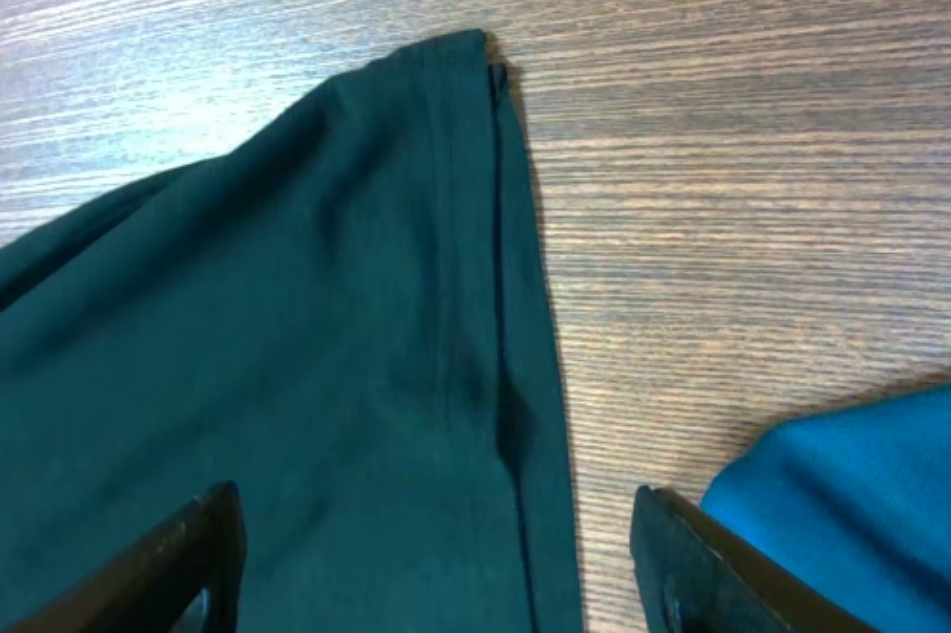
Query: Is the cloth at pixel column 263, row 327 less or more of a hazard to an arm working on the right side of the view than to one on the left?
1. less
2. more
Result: 1. less
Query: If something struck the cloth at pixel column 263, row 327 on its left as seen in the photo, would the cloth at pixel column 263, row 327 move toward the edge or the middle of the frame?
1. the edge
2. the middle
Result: 2. the middle
